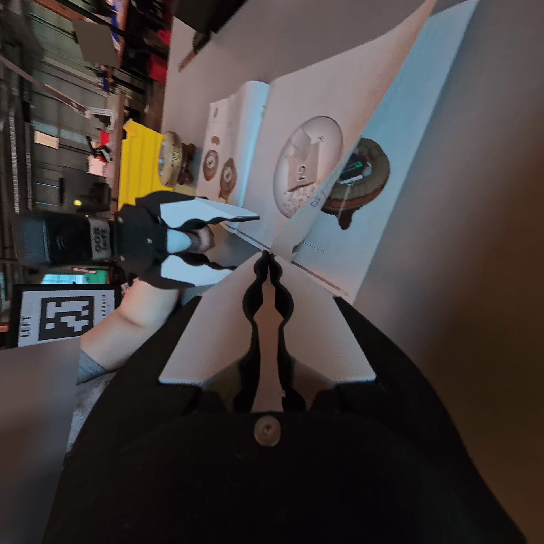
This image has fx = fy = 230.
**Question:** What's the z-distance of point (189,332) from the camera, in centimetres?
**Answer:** 7.9 cm

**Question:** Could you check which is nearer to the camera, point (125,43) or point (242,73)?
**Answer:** Point (242,73)

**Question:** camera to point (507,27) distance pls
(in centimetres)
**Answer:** 10.6 cm

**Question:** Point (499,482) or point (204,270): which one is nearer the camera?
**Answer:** Point (499,482)

